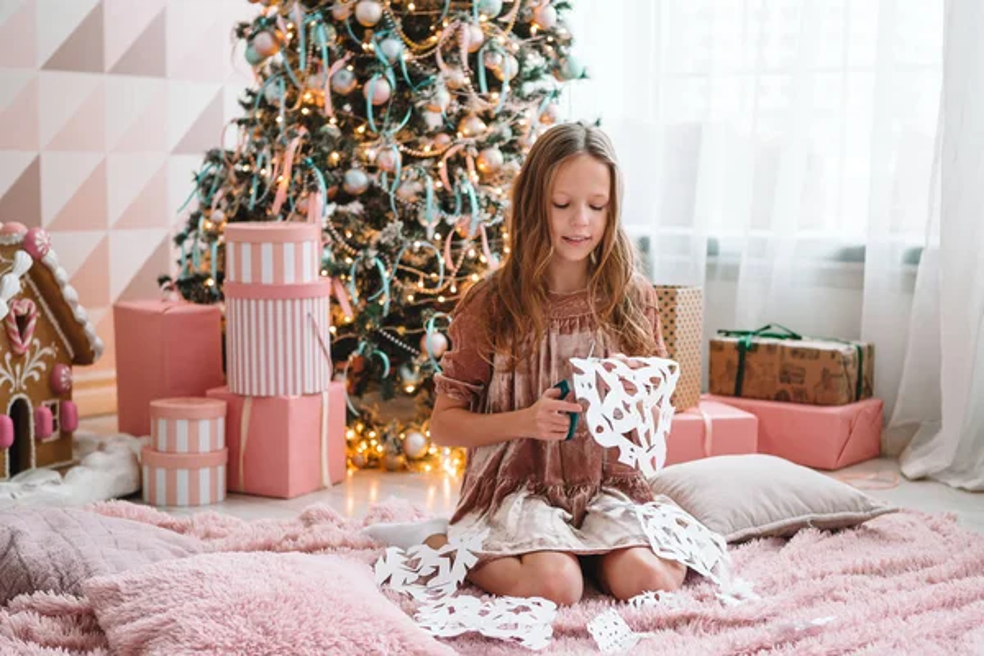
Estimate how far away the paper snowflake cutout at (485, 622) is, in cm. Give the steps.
Edge pixels: (414, 611), (553, 629)
Physical size: about 22.7 cm
Size in the image = sqrt((553 - 414)^2 + (629 - 611)^2) = 140 px
Focal length: about 1210 px
Depth = focal length * physical size / size in the image = 1210 * 22.7 / 140 = 196.2 cm
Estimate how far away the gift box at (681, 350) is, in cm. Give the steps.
Edge pixels: (678, 285), (695, 407)
Physical size: about 35.4 cm
Size in the image = sqrt((695 - 678)^2 + (407 - 285)^2) = 123 px
Depth = focal length * physical size / size in the image = 1210 * 35.4 / 123 = 348.2 cm
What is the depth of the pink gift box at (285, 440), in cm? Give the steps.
Edge pixels: (207, 395), (345, 395)
Physical size: about 34.6 cm
Size in the image = 345 - 207 = 138 px
Depth = focal length * physical size / size in the image = 1210 * 34.6 / 138 = 303.4 cm
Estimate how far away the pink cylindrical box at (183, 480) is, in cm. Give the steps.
Edge pixels: (142, 476), (226, 476)
Physical size: about 20.7 cm
Size in the image = 226 - 142 = 84 px
Depth = focal length * physical size / size in the image = 1210 * 20.7 / 84 = 298.2 cm
